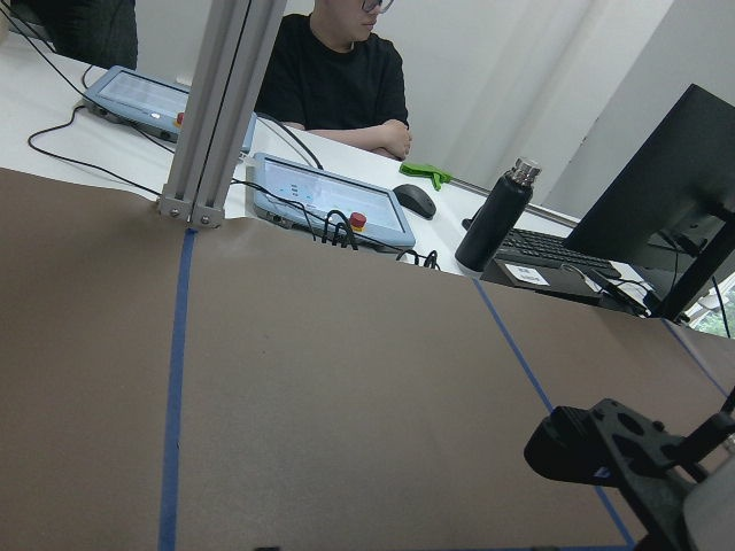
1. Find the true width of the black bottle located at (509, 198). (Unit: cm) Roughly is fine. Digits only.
6
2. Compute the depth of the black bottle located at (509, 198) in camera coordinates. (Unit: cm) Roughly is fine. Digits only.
97
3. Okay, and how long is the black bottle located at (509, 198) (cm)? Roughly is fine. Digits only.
23
